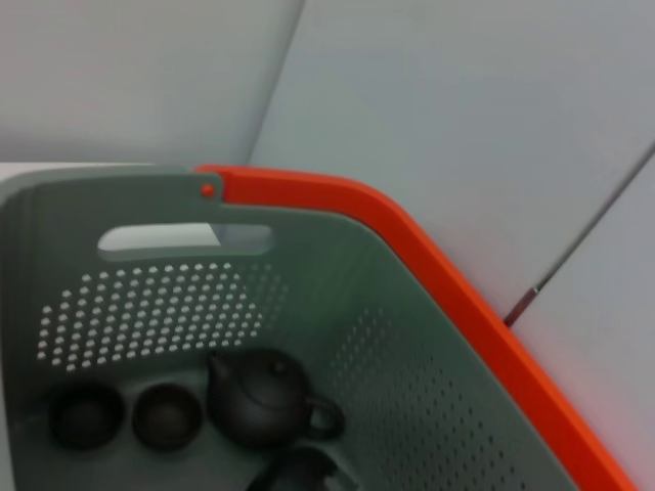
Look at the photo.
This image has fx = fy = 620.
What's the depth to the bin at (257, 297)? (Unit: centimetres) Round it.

44

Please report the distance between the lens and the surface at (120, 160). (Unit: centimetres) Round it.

66

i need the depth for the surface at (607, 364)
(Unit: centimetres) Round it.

32

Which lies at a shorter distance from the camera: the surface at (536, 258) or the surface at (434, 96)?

surface at (536, 258)

